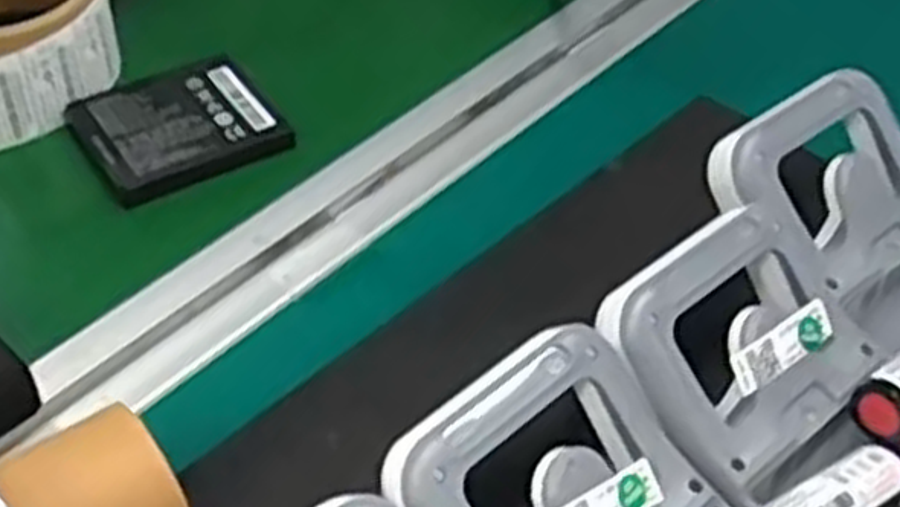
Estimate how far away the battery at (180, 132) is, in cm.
46.4
